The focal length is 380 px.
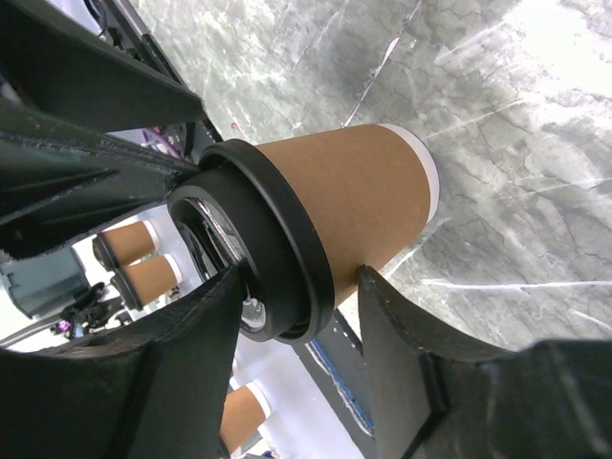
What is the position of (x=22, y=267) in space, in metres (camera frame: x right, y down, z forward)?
(-1.594, 0.217, 2.037)

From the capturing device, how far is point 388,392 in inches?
3.54

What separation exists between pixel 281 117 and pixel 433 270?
14.5cm

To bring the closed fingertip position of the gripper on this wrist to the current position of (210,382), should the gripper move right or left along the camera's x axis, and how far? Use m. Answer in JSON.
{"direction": "left", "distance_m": 0.023}

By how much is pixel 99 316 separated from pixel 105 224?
7.320ft

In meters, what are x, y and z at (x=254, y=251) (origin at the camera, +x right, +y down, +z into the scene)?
(-0.019, 0.008, 0.120)

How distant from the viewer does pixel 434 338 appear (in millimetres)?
78

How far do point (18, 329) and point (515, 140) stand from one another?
2841 millimetres

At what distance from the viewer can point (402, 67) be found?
172mm

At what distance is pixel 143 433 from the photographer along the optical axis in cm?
6.8

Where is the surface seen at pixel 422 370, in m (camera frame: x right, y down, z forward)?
(0.018, 0.024, 0.062)

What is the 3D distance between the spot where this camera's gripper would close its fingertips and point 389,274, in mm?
106

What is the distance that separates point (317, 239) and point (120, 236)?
68.2 centimetres

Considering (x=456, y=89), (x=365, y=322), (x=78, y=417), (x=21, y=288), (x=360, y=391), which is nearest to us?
(x=78, y=417)

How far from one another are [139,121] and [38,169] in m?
0.07

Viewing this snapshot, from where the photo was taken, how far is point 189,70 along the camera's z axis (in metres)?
0.34

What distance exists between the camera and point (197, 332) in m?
0.09

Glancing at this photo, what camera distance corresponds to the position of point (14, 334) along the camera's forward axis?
2204mm

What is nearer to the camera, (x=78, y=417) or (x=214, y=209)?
(x=78, y=417)

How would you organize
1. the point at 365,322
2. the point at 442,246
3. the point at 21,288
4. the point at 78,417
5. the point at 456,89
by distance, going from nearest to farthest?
the point at 78,417 → the point at 365,322 → the point at 456,89 → the point at 442,246 → the point at 21,288

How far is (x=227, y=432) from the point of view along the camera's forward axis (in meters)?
0.55

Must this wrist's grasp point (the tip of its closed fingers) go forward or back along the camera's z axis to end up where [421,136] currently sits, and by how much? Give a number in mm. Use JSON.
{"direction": "forward", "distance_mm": 30}

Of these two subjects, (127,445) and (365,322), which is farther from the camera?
(365,322)

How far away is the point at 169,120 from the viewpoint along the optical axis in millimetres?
190

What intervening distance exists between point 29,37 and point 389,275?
8.40 inches

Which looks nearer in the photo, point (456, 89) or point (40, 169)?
point (40, 169)

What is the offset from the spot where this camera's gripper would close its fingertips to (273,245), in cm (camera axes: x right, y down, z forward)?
(-0.8, -1.3, -2.7)
